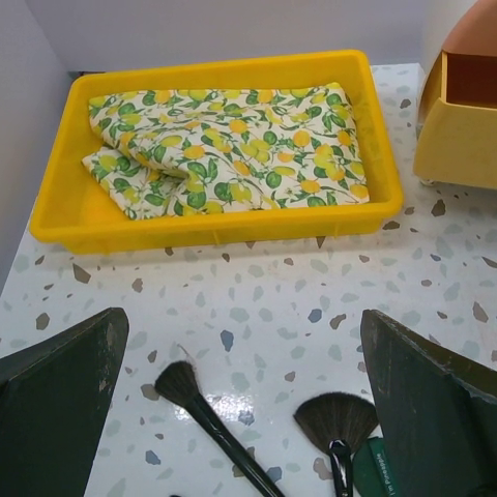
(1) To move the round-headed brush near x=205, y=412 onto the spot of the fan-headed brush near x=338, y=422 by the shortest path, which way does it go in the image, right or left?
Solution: right
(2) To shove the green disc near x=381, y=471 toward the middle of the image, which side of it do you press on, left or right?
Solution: right
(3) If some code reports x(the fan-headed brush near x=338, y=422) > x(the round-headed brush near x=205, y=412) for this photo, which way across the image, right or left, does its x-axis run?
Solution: right
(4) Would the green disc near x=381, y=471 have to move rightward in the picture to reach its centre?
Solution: no
